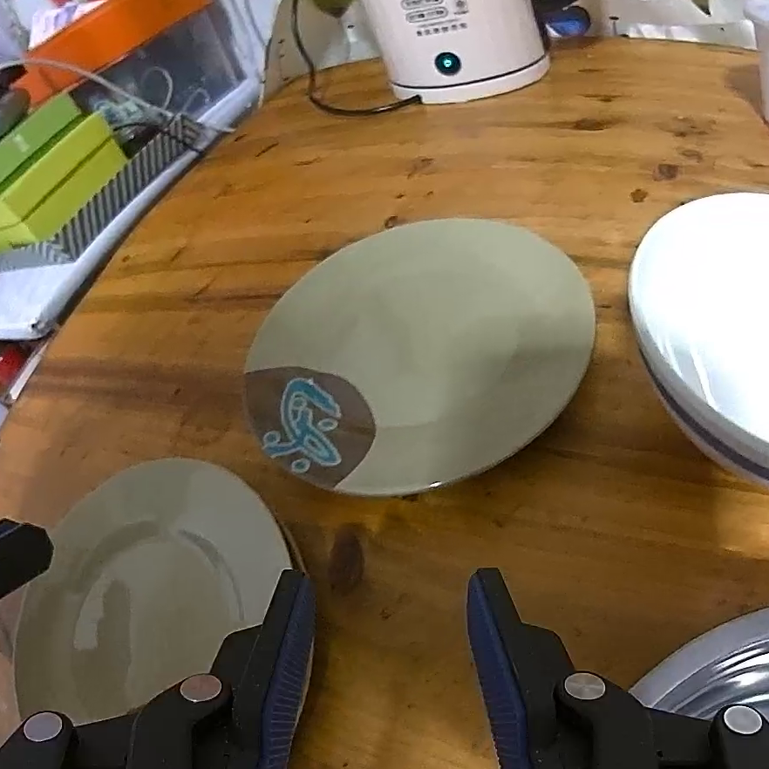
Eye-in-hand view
- What does the patterned plate at x=423, y=350 measure across? Measure in inches. Format: JSON
- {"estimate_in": 5.8}
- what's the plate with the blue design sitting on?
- the wooden table
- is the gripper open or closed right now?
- open
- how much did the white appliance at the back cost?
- i can't tell its price from the photo.
